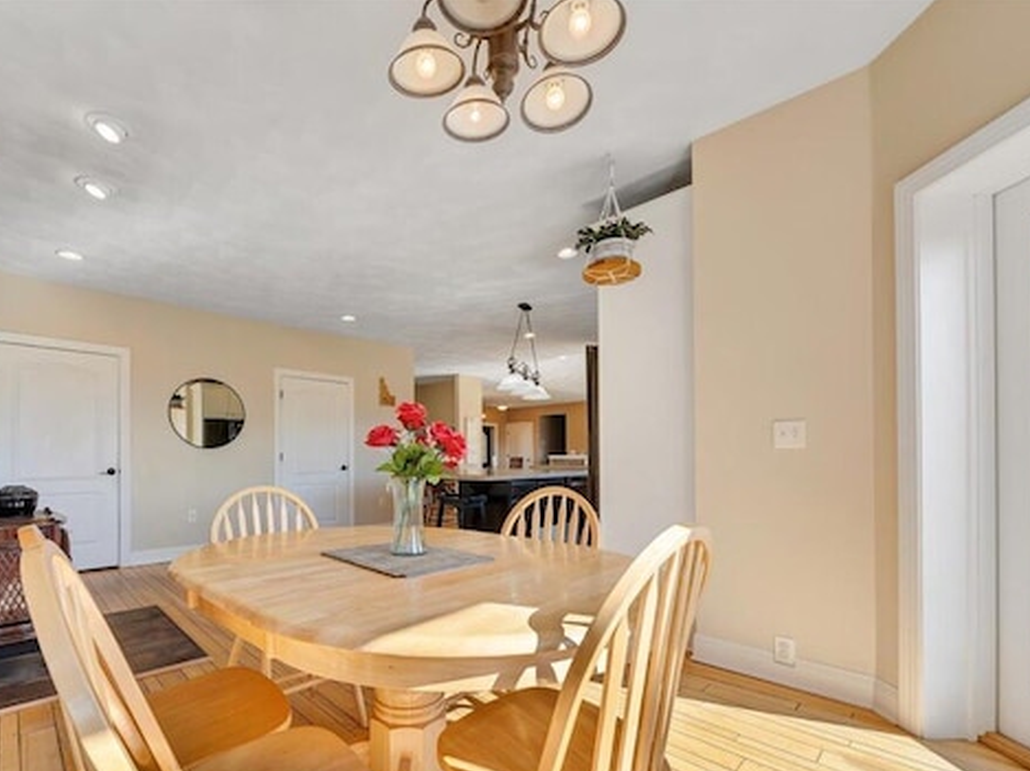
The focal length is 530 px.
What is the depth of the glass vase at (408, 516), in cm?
158.8
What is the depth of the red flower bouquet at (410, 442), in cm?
149.8
